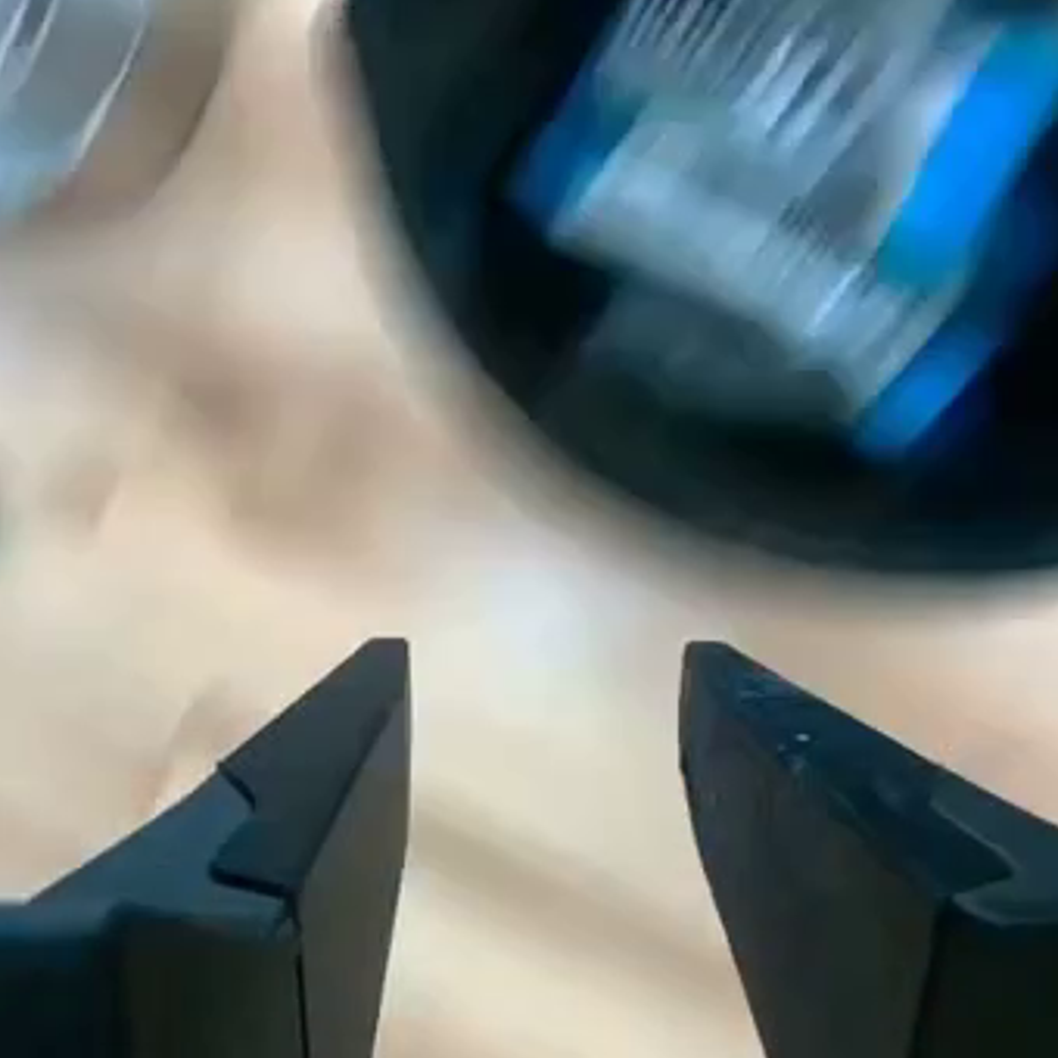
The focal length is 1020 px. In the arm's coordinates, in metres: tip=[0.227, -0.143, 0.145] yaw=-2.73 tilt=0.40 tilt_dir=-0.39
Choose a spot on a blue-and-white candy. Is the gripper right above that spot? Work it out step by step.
Blue-and-white candy: pixel (826, 175)
Going straight down, the gripper lands at: (685, 554)
Gap right in the image ≈ 0.027 m
Gap up in the image ≈ 0.075 m
Image right, in the arm's axes = (cos(yaw), sin(yaw)) = (cos(-2.73), sin(-2.73)) = (-0.916, -0.400)
Image up, in the arm's axes = (-sin(yaw), cos(yaw)) = (0.400, -0.916)
Move = gap right × image right + gap up × image up = 0.027 × (-0.916, -0.400) + 0.075 × (0.400, -0.916) = (0.005, -0.080) m
New position = tip + move = (0.227, -0.143) + (0.005, -0.080) = (0.232, -0.223) m
Distance to move = √(0.005² + (-0.080)²) = 0.080 m
Lined up (within 0.02 m)? 0.080 ≥ 0.02, so no
